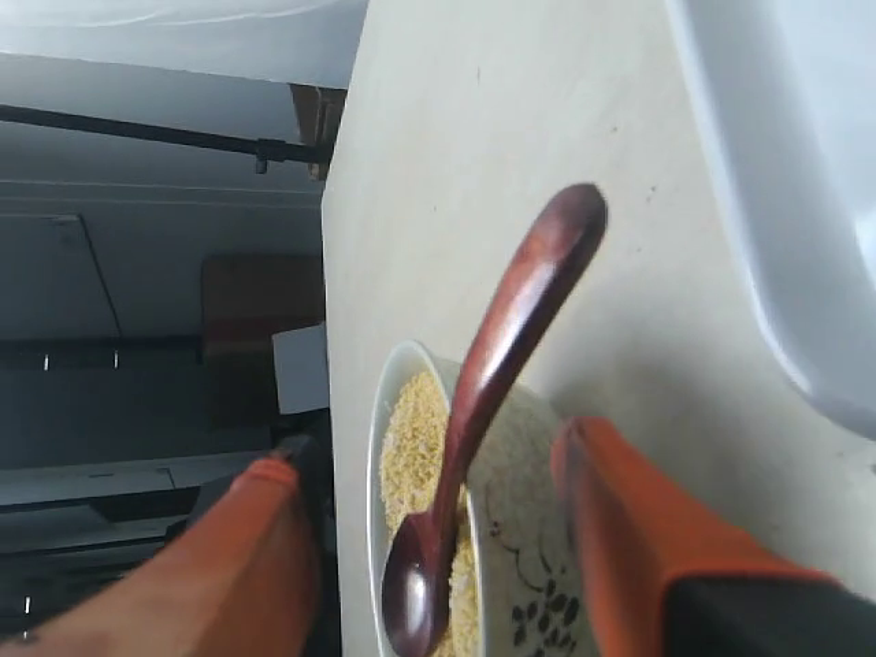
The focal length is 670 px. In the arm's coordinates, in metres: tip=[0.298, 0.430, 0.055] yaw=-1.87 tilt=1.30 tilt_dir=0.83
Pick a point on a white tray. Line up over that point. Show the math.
White tray: at (780, 71)
Where the gripper would land: (770, 475)
Gap right in the image ≈ 0.008 m
Gap up in the image ≈ 0.084 m
Image right, in the arm's axes = (cos(yaw), sin(yaw)) = (cos(-1.87), sin(-1.87)) = (-0.295, -0.956)
Image up, in the arm's axes = (-sin(yaw), cos(yaw)) = (0.956, -0.295)
Move = gap right · image right + gap up · image up = 0.008 · (-0.295, -0.956) + 0.084 · (0.956, -0.295) = (0.078, -0.032) m
New position = tip + move = (0.298, 0.430) + (0.078, -0.032) = (0.376, 0.398) m
Distance to move = √(0.078² + (-0.032)²) = 0.084 m
Lined up before moving (within 0.02 m)? 0.084 ≥ 0.02, so no
